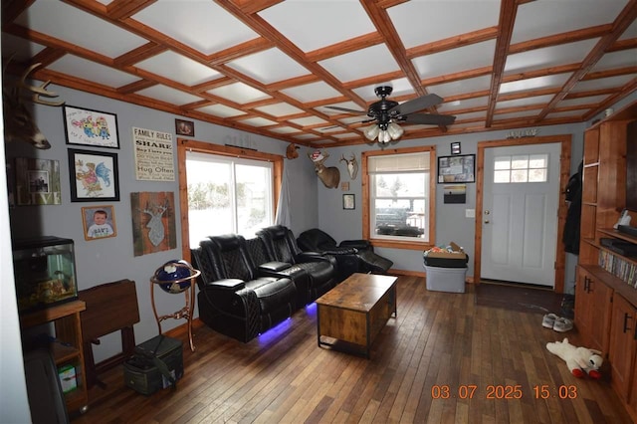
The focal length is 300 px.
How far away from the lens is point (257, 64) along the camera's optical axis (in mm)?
2217

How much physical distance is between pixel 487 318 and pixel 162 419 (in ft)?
10.9

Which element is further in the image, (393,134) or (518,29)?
(393,134)

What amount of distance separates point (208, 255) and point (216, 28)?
237cm

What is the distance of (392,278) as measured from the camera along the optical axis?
11.4ft

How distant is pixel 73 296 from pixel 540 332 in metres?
4.17

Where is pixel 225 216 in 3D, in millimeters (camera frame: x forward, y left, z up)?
(4090, 1269, -61)

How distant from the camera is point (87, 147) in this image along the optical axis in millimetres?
2539

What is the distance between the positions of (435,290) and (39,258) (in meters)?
4.34

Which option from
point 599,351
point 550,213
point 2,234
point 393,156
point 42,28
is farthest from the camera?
point 393,156

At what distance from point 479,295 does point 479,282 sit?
0.60 m

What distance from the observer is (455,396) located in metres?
2.20

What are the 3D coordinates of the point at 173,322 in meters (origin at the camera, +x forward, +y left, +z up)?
(3.24, 1.56, -1.20)

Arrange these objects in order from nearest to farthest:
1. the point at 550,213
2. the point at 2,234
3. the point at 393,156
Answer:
1. the point at 2,234
2. the point at 550,213
3. the point at 393,156

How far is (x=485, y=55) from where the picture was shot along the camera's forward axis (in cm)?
214

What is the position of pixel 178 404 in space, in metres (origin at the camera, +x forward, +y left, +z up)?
(2.18, 1.02, -1.40)

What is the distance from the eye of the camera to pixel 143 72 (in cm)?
230

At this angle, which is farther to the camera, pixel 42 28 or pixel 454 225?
pixel 454 225

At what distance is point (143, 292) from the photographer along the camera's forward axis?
296 cm

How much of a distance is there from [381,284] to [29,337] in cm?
298

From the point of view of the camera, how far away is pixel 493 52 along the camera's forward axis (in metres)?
2.09

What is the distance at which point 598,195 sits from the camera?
2.77 meters

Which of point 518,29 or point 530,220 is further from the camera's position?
point 530,220
